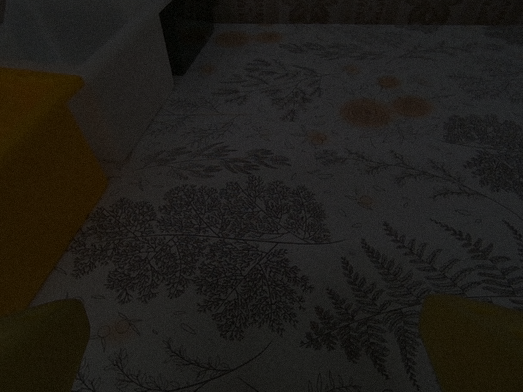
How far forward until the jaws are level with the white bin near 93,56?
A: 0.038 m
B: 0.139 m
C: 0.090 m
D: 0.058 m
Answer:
B
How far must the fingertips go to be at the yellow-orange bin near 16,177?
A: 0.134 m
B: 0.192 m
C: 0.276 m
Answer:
A
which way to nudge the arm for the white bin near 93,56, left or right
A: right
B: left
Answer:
B
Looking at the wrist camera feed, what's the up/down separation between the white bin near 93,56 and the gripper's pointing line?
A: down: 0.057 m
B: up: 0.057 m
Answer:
B
